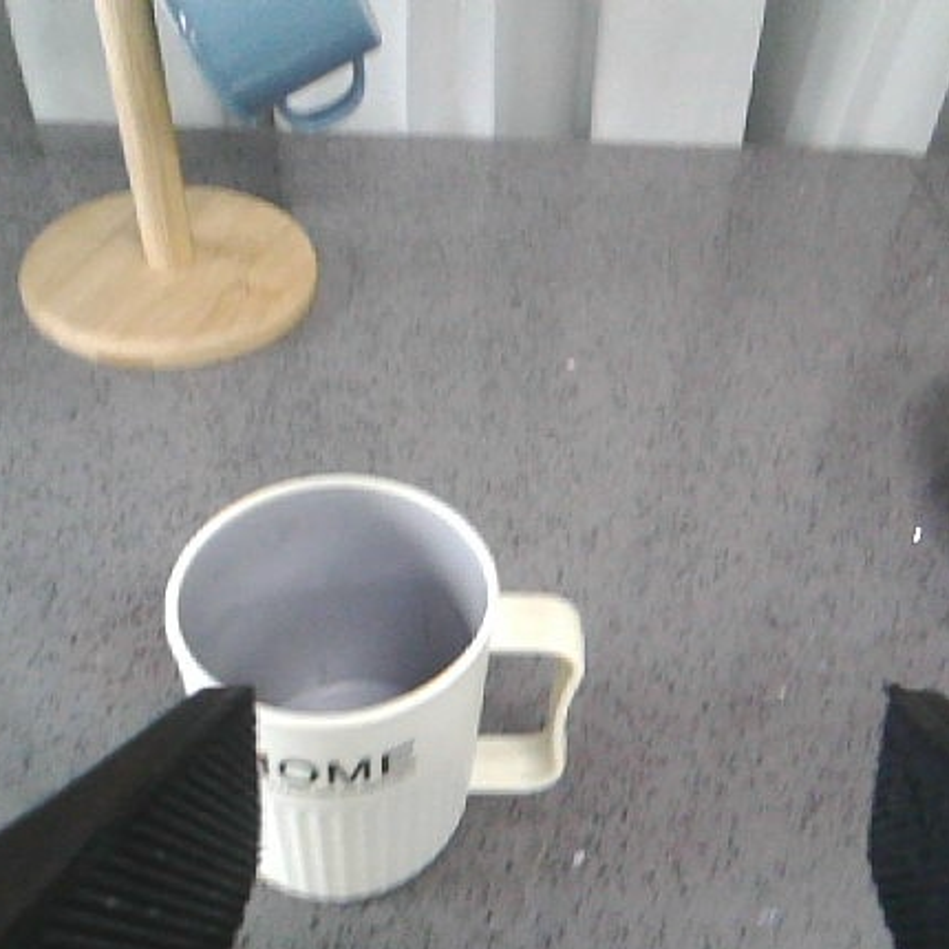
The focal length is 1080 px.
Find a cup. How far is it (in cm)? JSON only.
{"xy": [340, 594], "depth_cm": 34.0}
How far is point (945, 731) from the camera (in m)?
0.102
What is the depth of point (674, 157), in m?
0.658
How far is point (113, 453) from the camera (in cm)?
44.1
